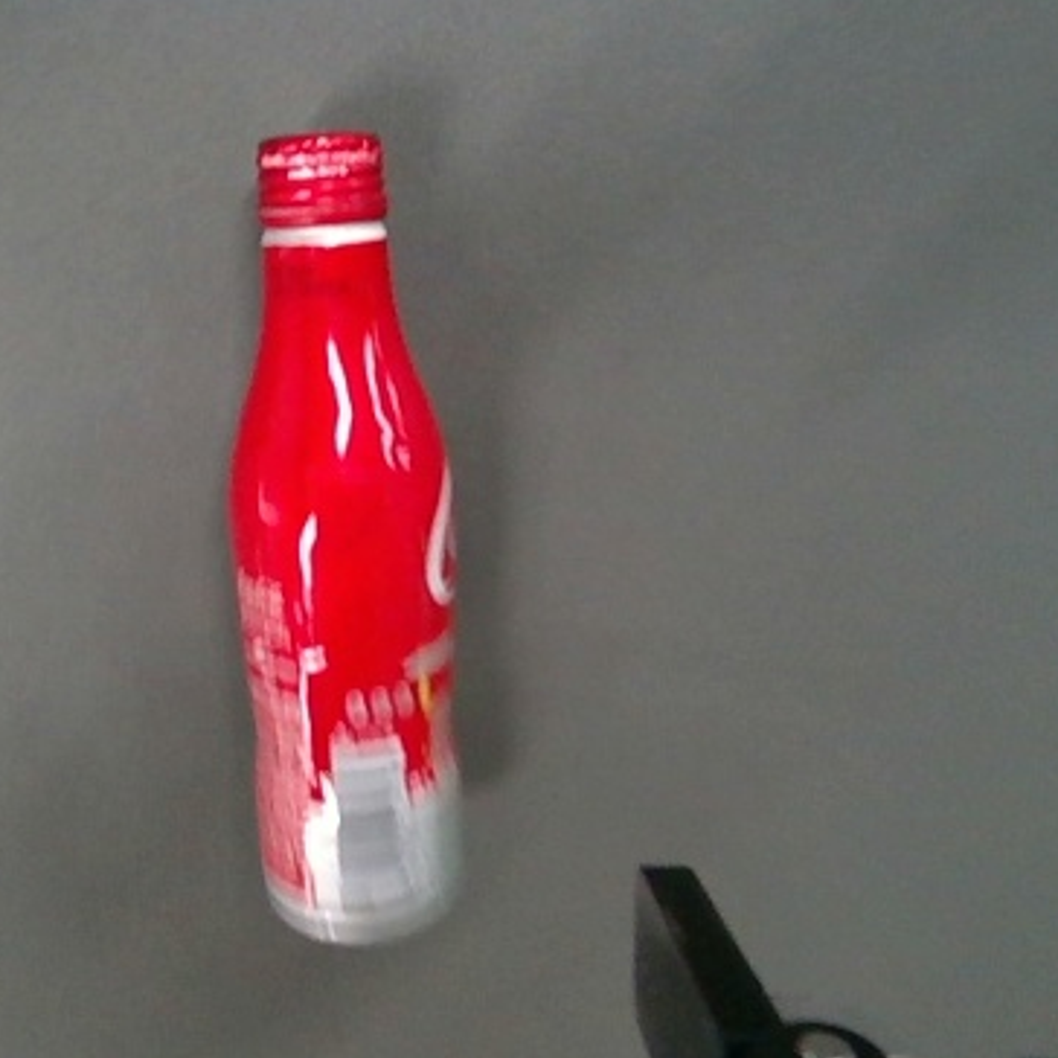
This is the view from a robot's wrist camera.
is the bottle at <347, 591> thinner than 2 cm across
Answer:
No
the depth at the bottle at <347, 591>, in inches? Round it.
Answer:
9 in
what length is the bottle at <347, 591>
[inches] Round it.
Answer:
7 in
